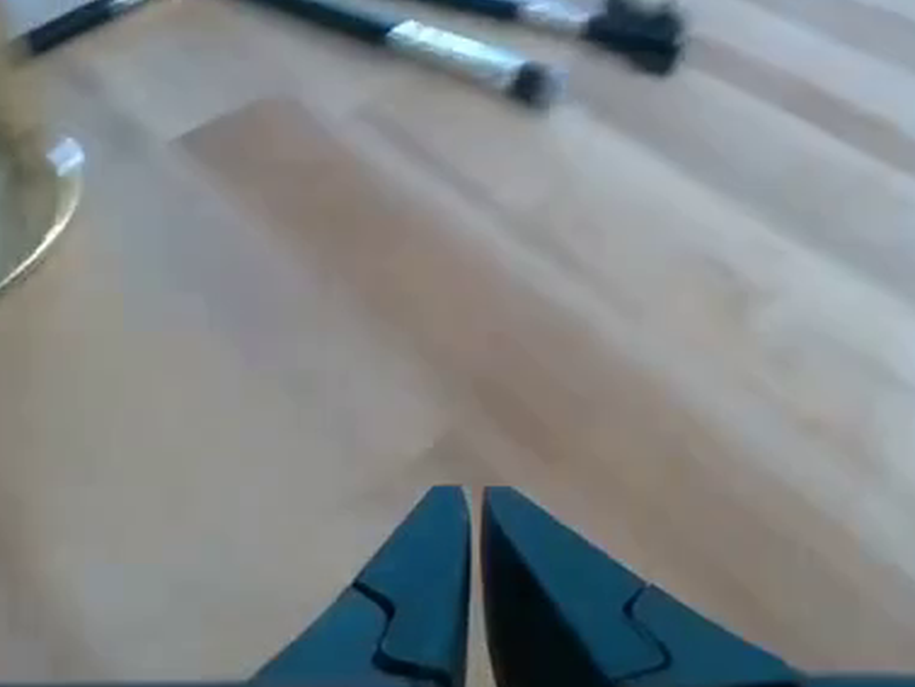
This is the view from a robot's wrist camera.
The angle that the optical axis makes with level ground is 49 degrees.
